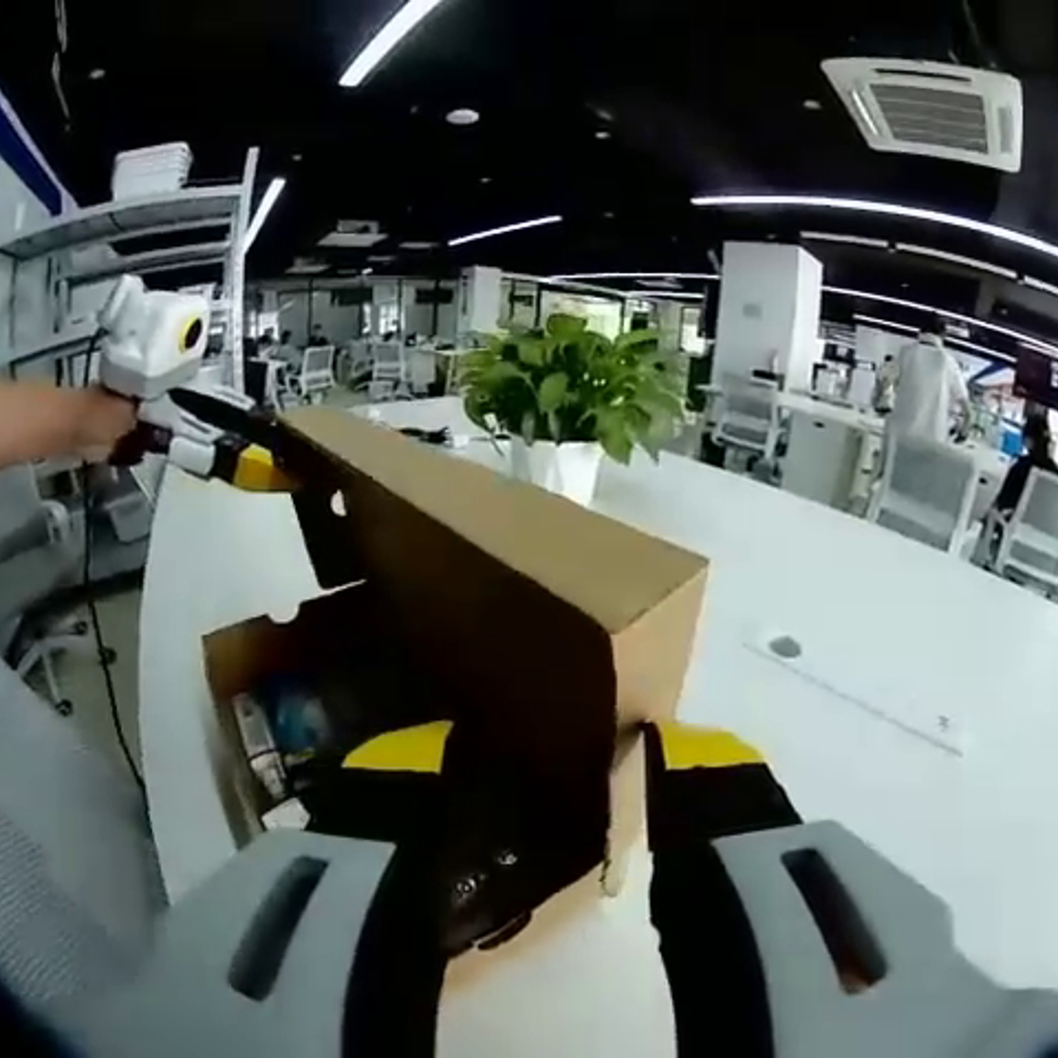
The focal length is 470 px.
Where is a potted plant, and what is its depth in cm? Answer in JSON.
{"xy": [571, 386], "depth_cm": 67.7}
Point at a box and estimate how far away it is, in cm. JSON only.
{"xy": [241, 662], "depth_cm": 30.6}
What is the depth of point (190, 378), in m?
0.261
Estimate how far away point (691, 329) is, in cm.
574.7
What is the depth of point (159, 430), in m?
0.219
